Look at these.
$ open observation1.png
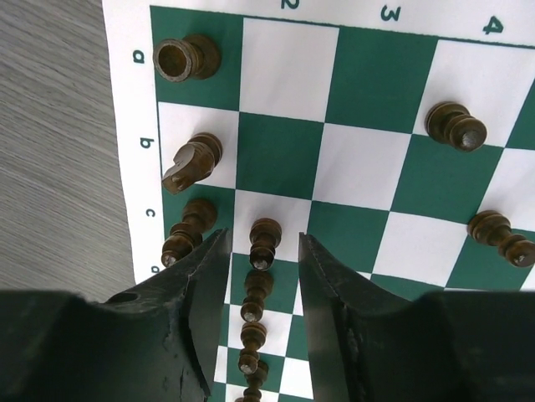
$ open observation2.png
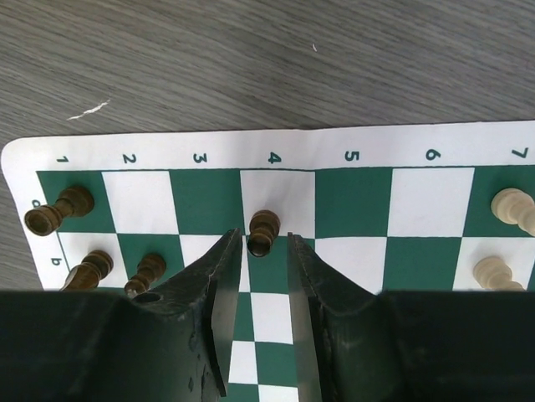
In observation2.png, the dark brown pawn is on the left.
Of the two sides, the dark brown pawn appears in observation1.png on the right.
